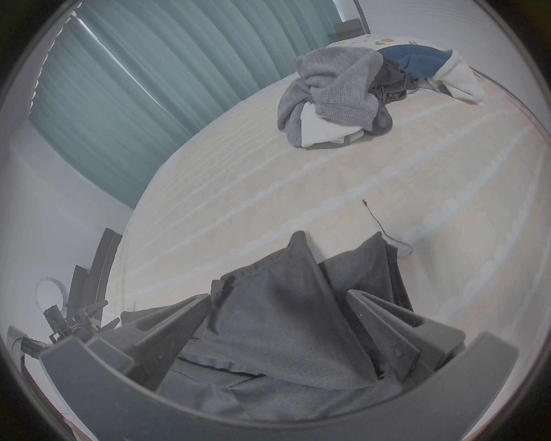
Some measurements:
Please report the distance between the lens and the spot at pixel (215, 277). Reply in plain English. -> Along the camera's viewing axis, the spot at pixel (215, 277) is 7.8 inches out.
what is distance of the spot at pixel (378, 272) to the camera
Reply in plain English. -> The distance from the camera to the spot at pixel (378, 272) is 4.0 inches.
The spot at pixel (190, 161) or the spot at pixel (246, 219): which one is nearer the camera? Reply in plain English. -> Checking the spot at pixel (190, 161) against the spot at pixel (246, 219), the one with less depth is the spot at pixel (246, 219).
